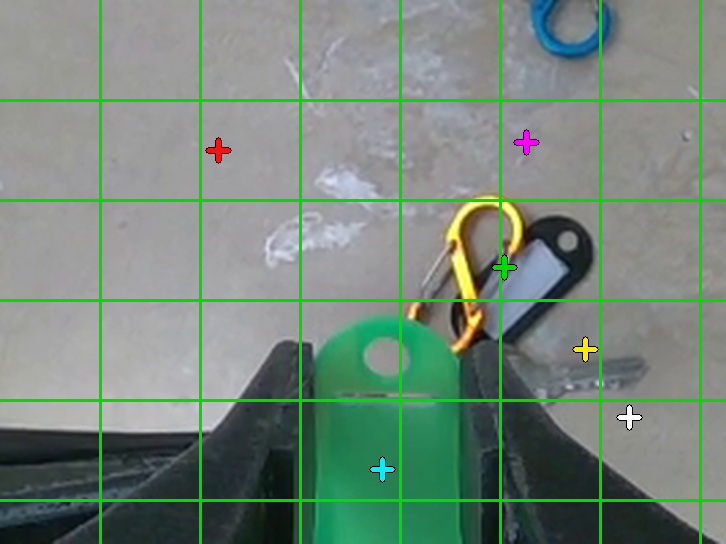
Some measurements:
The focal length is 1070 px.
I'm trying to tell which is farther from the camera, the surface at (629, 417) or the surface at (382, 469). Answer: The surface at (629, 417)
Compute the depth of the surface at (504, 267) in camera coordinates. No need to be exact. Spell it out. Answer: Three hundred thirteen millimetres
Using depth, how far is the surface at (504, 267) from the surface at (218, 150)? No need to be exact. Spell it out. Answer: One hundred three millimetres
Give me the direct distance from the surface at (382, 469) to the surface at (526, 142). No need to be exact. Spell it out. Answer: One hundred eighty-six millimetres
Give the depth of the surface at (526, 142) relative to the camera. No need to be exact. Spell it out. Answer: Three hundred twenty millimetres
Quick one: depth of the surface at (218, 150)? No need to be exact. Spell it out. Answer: Three hundred fifty millimetres
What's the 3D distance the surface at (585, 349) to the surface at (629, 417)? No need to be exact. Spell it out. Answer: Twenty-three millimetres
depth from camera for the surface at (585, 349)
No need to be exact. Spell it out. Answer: Three hundred six millimetres
